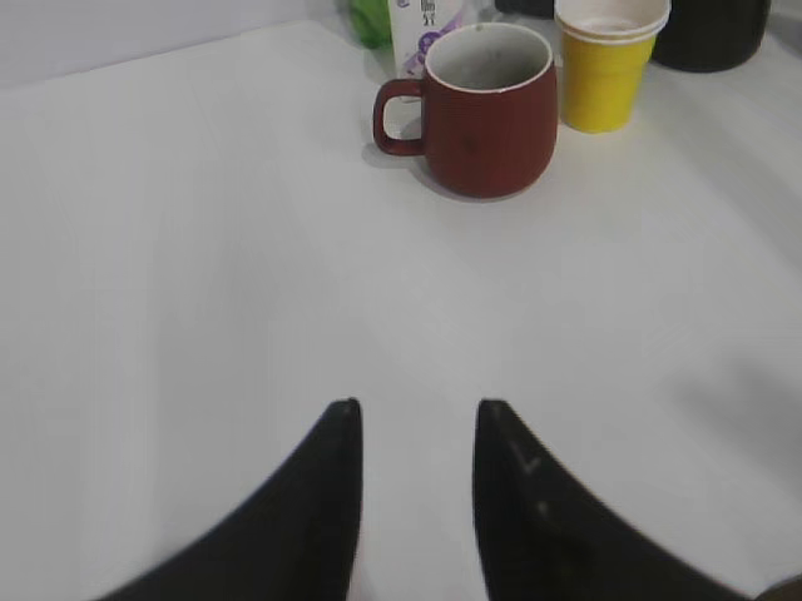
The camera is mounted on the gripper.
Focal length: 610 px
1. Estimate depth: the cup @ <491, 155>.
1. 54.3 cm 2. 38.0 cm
2
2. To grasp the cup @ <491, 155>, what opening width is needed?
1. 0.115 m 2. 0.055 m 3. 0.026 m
1
